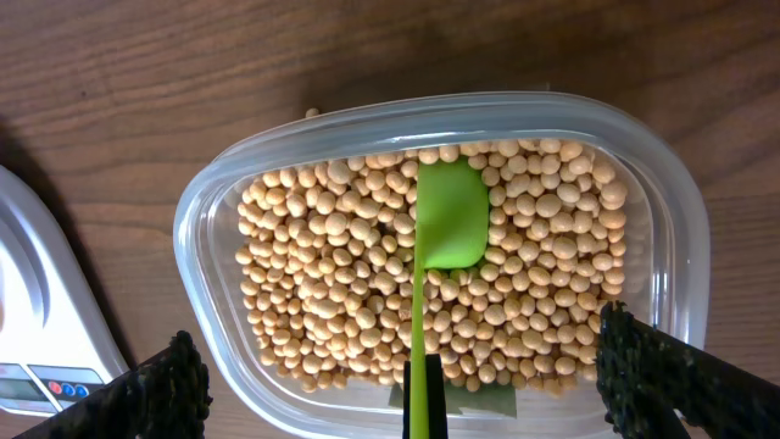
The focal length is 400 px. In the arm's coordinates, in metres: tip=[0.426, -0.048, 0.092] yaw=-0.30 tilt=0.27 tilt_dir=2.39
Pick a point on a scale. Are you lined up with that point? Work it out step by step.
Scale: pixel (61, 357)
Spot straight below the gripper: (421, 272)
Gap right in the image ≈ -0.254 m
Gap up in the image ≈ -0.114 m
Image right, in the arm's axes = (cos(yaw), sin(yaw)) = (cos(-0.30), sin(-0.30)) = (0.955, -0.296)
Image up, in the arm's axes = (-sin(yaw), cos(yaw)) = (0.296, 0.955)
Move = gap right × image right + gap up × image up = -0.254 × (0.955, -0.296) + (-0.114) × (0.296, 0.955) = (-0.276, -0.034) m
Goal = tip + move = (0.426, -0.048) + (-0.276, -0.034) = (0.150, -0.082) m
Length of the move = √((-0.276)² + (-0.034)²) = 0.278 m
Lined up (within 0.02 m)? 0.278 ≥ 0.02, so no
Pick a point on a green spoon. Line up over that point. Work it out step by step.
Green spoon: pixel (453, 206)
Spot straight below the gripper: (421, 272)
Gap right in the image ≈ 0.010 m
Gap up in the image ≈ 0.025 m
Image right, in the arm's axes = (cos(yaw), sin(yaw)) = (cos(-0.30), sin(-0.30)) = (0.955, -0.296)
Image up, in the arm's axes = (-sin(yaw), cos(yaw)) = (0.296, 0.955)
Move = gap right × image right + gap up × image up = 0.010 × (0.955, -0.296) + 0.025 × (0.296, 0.955) = (0.017, 0.021) m
Goal = tip + move = (0.426, -0.048) + (0.017, 0.021) = (0.443, -0.027) m
Length of the move = √(0.017² + 0.021²) = 0.027 m
Lined up before the move (within 0.02 m)? 0.027 ≥ 0.02, so no
